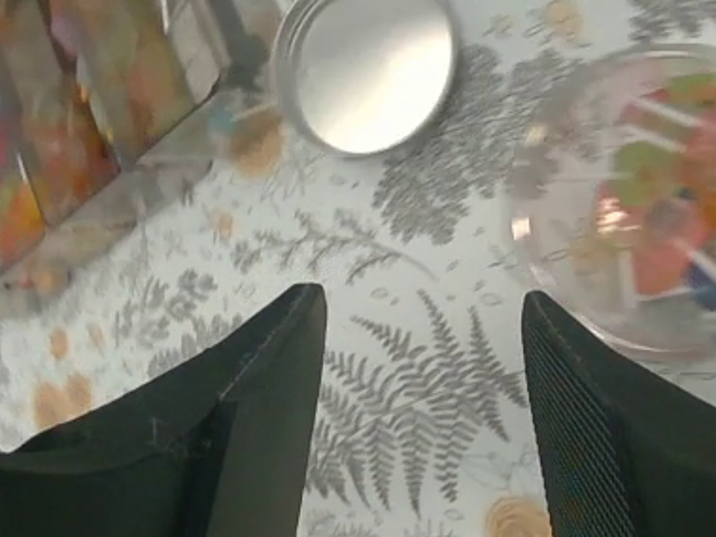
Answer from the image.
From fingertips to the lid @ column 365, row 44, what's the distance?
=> 0.22 m
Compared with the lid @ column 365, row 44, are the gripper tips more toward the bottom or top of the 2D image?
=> bottom
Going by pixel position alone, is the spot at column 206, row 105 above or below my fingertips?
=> above
